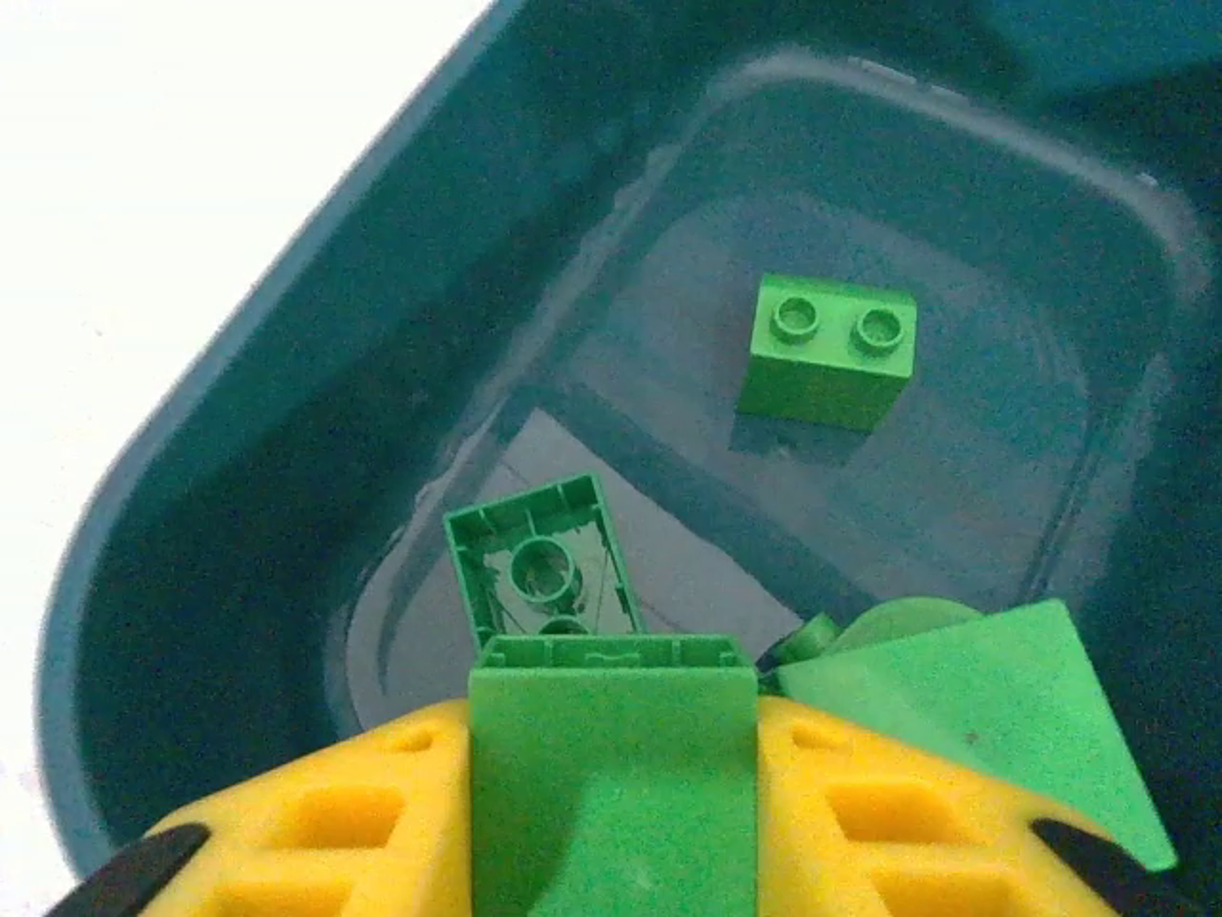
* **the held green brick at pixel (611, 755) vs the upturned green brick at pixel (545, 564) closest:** the held green brick
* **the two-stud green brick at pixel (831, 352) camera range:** 147 mm
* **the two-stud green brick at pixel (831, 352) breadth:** 31 mm
